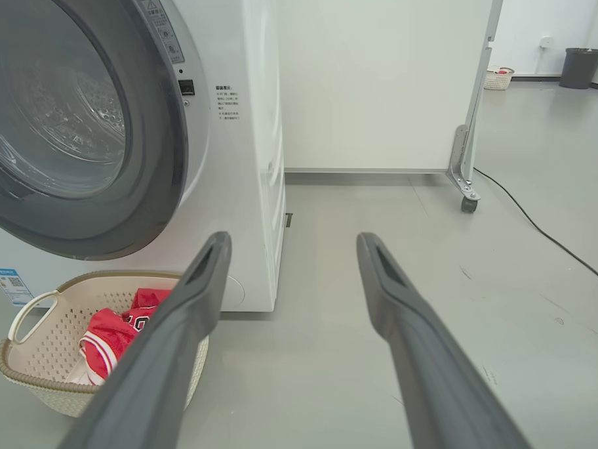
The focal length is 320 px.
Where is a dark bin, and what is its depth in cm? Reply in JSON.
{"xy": [583, 59], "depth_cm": 249.7}
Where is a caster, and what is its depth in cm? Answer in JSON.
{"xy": [469, 203], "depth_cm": 98.5}
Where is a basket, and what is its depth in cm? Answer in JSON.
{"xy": [37, 359], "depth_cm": 51.5}
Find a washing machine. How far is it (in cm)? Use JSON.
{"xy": [81, 85], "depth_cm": 48.3}
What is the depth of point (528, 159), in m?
1.344
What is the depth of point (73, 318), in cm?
59.3
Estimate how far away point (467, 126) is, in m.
1.016
